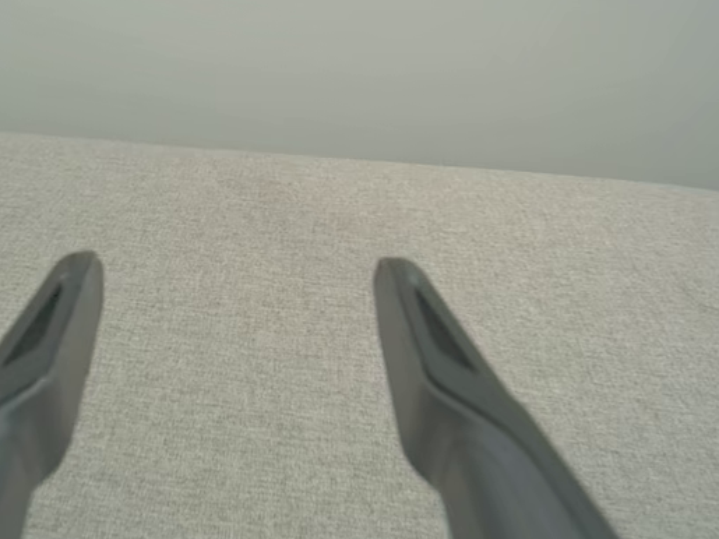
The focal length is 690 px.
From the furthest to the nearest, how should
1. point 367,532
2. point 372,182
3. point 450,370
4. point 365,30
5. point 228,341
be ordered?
point 365,30
point 372,182
point 228,341
point 367,532
point 450,370

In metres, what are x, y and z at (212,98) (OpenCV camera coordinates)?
(-0.141, -0.166, 0.642)

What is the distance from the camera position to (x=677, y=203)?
486 millimetres

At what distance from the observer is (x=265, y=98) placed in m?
0.64

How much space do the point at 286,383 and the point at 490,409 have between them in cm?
21.3

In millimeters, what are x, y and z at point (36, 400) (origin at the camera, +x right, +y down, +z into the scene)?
(-38, 16, 76)

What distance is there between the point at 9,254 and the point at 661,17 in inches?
20.97

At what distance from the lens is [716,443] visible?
1.016 feet

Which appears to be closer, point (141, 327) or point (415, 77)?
point (141, 327)

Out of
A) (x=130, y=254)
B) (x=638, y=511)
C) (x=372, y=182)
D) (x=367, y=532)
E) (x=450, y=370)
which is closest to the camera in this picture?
(x=450, y=370)

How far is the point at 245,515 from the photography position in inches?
9.44

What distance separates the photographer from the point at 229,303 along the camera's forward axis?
0.32 meters

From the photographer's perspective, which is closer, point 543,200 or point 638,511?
point 638,511

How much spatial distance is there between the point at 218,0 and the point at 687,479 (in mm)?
494

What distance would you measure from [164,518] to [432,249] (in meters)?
0.21

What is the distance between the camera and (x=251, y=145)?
67.2 cm

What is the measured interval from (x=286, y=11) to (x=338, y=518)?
467mm

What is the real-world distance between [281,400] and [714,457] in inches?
6.67

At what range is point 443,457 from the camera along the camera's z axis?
0.281 feet

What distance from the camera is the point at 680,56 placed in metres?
0.61

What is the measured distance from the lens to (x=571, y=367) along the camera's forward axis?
32.8 cm

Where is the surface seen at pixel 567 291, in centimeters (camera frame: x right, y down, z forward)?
(10.2, 1.0, 37.5)

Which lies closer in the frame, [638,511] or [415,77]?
[638,511]
